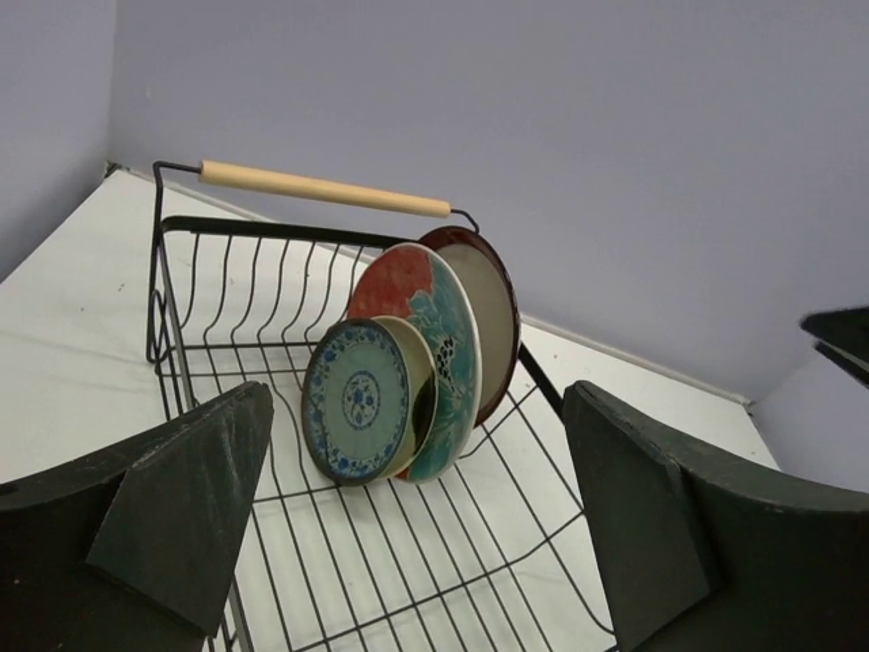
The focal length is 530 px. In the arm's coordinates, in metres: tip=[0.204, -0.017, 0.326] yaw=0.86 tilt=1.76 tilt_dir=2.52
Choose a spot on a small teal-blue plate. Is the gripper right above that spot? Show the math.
Small teal-blue plate: at (355, 390)
Spot straight below the gripper: below the image
Gap right in the image ~ 0.041 m
Gap up in the image ~ 0.242 m
Image right, in the arm's axes = (cos(yaw), sin(yaw)) = (cos(0.86), sin(0.86)) = (0.652, 0.758)
Image up, in the arm's axes = (-sin(yaw), cos(yaw)) = (-0.758, 0.652)
Move = gap right * image right + gap up * image up = 0.041 * (0.652, 0.758) + 0.242 * (-0.758, 0.652) = (-0.157, 0.189) m
Goal = tip + move = (0.204, -0.017) + (-0.157, 0.189) = (0.047, 0.172) m
Distance to move = sqrt((-0.157)**2 + 0.189**2) = 0.246 m
Lined up (within 0.02 m)? 0.246 >= 0.02, so no
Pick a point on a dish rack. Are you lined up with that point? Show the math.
Dish rack: at (471, 560)
Spot straight below the gripper: below the image
Gap right in the image ~ 0.190 m
Gap up in the image ~ 0.143 m
Image right, in the arm's axes = (cos(yaw), sin(yaw)) = (cos(0.86), sin(0.86)) = (0.652, 0.758)
Image up, in the arm's axes = (-sin(yaw), cos(yaw)) = (-0.758, 0.652)
Move = gap right * image right + gap up * image up = 0.190 * (0.652, 0.758) + 0.143 * (-0.758, 0.652) = (0.015, 0.237) m
Goal = tip + move = (0.204, -0.017) + (0.015, 0.237) = (0.219, 0.220) m
Distance to move = sqrt(0.015**2 + 0.237**2) = 0.237 m
Lined up (within 0.02 m)? 0.237 >= 0.02, so no
